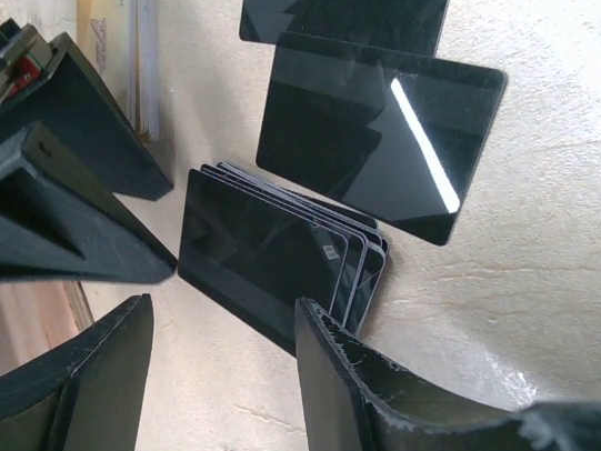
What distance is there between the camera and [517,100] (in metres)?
0.136

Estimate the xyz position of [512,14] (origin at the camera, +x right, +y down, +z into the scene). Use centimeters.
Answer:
(5.6, -5.6, 13.4)

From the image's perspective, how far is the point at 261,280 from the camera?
18.8 centimetres

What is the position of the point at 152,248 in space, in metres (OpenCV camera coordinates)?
(-0.056, 0.009, 0.174)

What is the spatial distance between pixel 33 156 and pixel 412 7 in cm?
12.1

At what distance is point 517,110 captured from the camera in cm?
13.7

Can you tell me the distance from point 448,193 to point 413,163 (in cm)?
1.4

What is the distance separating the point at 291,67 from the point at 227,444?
186 millimetres

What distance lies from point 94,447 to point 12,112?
16.7cm

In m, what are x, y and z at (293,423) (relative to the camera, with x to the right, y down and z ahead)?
(-0.003, 0.087, 0.208)

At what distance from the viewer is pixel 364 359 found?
3.81 inches

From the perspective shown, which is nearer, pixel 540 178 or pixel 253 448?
pixel 540 178

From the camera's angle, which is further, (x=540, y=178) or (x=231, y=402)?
(x=231, y=402)

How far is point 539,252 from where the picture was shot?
0.138 m

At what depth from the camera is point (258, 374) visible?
8.58 inches

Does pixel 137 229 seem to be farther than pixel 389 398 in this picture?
Yes

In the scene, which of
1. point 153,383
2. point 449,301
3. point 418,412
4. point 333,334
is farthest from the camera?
point 153,383

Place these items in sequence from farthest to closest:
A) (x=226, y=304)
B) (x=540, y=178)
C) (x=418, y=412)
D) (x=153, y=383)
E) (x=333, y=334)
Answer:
(x=153, y=383) → (x=226, y=304) → (x=540, y=178) → (x=333, y=334) → (x=418, y=412)

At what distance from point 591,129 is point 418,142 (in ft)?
0.147

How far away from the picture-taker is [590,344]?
0.134 m

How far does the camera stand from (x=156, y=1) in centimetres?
22.6

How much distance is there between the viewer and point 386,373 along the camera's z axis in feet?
0.293

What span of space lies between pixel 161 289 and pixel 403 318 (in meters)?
0.145
